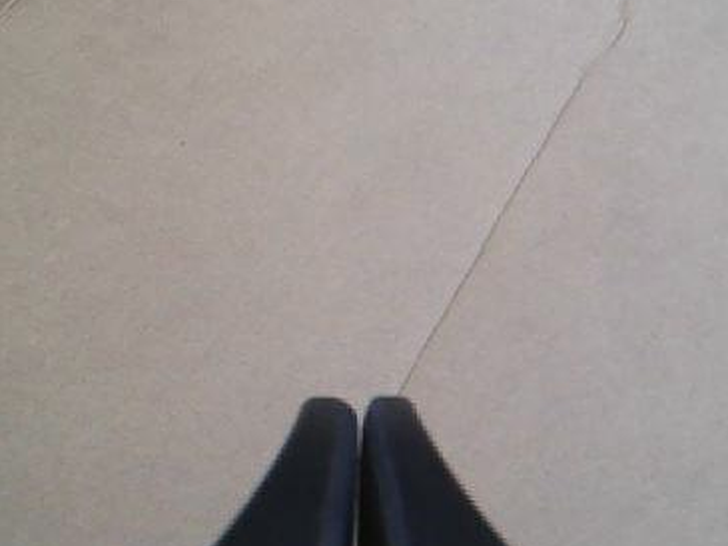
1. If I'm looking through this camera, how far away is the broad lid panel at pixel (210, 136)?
31.4 centimeters.
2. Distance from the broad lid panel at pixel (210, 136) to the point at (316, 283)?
6.5 centimeters.
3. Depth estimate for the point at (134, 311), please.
28.4 centimeters.
